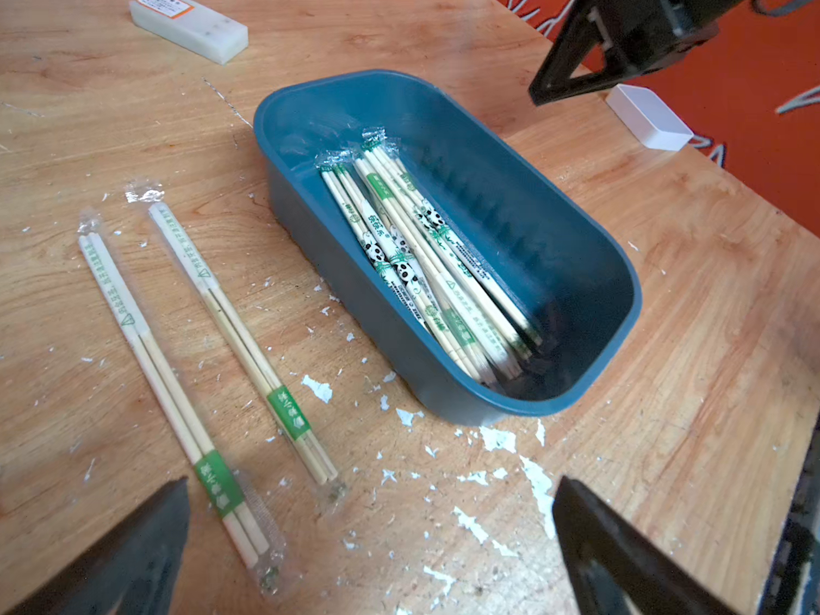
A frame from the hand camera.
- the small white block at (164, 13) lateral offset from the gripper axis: 0.192 m to the left
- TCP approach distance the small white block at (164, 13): 0.358 m
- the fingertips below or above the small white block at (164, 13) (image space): below
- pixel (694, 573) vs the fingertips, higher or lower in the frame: lower
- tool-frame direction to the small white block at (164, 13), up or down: up
